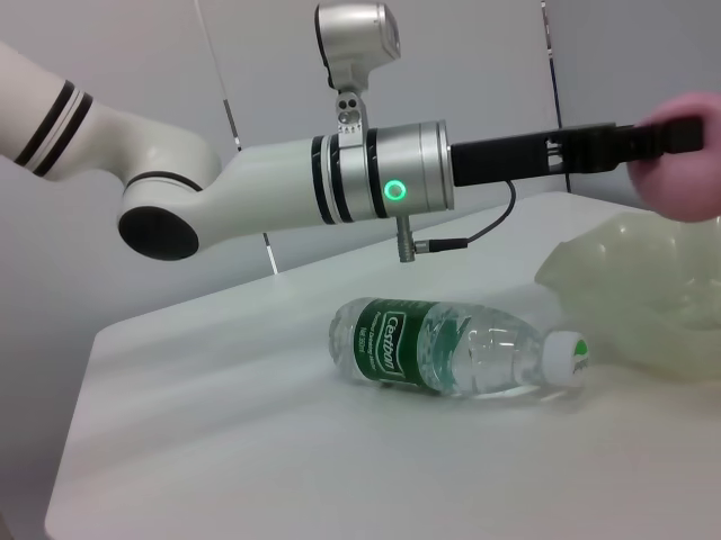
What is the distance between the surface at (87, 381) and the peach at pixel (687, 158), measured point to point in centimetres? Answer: 53.5
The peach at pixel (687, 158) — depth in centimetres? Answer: 36.7
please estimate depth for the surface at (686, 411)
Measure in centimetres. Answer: 38.5
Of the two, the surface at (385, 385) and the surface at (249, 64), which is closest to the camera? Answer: surface at (385, 385)
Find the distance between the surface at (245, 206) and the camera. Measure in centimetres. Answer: 42.6
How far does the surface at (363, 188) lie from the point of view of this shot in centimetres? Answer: 41.2
